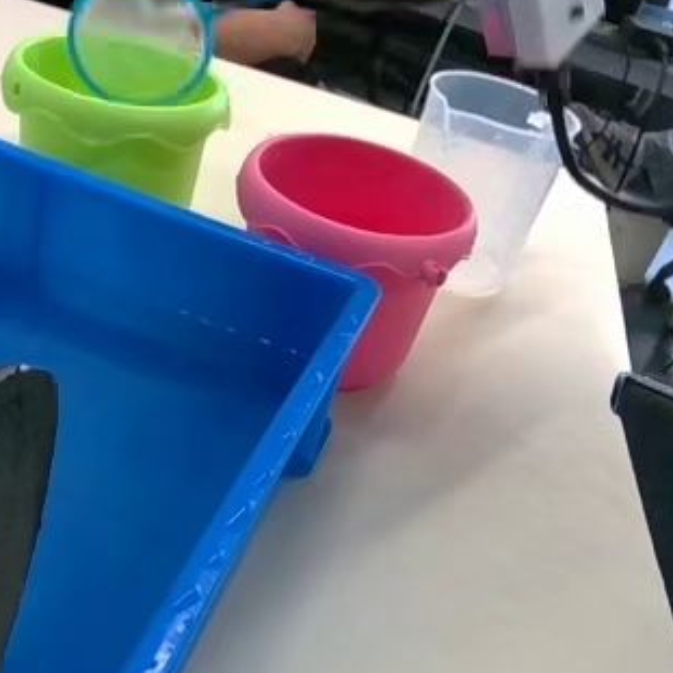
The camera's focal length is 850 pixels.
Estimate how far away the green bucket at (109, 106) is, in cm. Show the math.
True span ≈ 9.3 cm
Edge pixels: (6, 69), (203, 141)
Apparent span = √((203 − 6)² + (141 − 69)²) = 210 px
Distance = focal length × true span ÷ apparent span = 850 × 9.3 ÷ 210 = 37.6 cm
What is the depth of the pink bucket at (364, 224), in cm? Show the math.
True span ≈ 9.9 cm
Edge pixels: (313, 134), (421, 322)
Apparent span = √((421 − 313)² + (322 − 134)²) = 217 px
Distance = focal length × true span ÷ apparent span = 850 × 9.9 ÷ 217 = 38.8 cm
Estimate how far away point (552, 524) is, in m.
0.336
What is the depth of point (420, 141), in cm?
44.4
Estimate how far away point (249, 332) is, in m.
0.336
